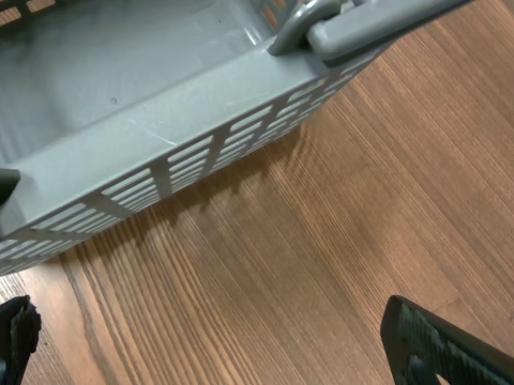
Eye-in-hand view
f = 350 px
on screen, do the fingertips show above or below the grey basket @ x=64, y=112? below
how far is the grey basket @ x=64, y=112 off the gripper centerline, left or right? left 14.6cm
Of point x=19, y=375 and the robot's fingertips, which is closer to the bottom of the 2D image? point x=19, y=375
